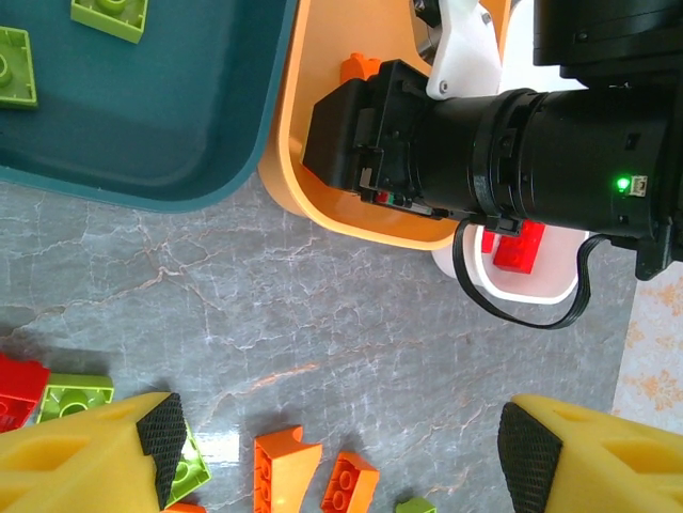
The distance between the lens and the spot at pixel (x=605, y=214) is 0.154m.
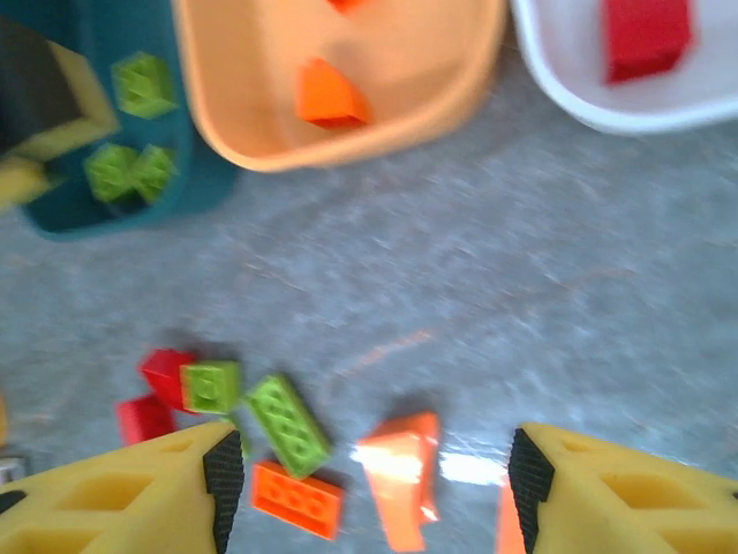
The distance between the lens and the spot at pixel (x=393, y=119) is 0.264m.
